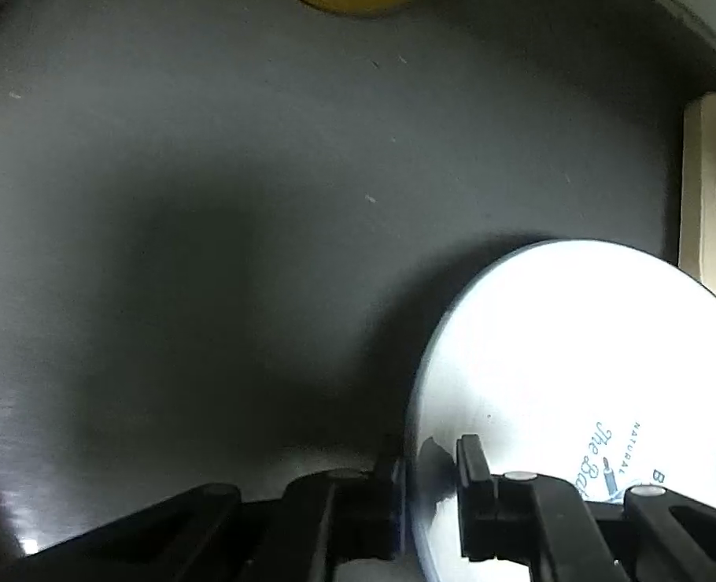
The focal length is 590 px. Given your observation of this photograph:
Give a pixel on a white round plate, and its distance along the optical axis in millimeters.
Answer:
[607, 367], 186 millimeters

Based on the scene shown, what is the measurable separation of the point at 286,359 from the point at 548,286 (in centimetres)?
8.6

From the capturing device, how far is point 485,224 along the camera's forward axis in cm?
23.4

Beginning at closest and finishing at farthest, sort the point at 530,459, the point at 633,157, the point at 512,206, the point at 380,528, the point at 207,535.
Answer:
the point at 207,535 → the point at 380,528 → the point at 530,459 → the point at 512,206 → the point at 633,157

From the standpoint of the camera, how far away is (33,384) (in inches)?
6.17

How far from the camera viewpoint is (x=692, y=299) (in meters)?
0.189

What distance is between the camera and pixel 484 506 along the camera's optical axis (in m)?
0.104

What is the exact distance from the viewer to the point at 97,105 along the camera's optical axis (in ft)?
0.598

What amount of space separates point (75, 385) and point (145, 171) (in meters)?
0.072

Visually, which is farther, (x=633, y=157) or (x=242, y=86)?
(x=633, y=157)

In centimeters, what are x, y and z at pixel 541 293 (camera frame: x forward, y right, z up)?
(17.3, 5.6, -0.1)

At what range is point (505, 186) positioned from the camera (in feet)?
0.796

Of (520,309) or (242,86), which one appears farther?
(242,86)

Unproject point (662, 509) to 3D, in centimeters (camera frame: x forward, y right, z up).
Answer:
(8.2, 4.9, -3.6)

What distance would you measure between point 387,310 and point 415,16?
13.7 centimetres

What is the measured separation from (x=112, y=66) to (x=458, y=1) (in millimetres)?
165

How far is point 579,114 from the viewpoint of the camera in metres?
0.273

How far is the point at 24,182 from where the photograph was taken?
0.168 metres
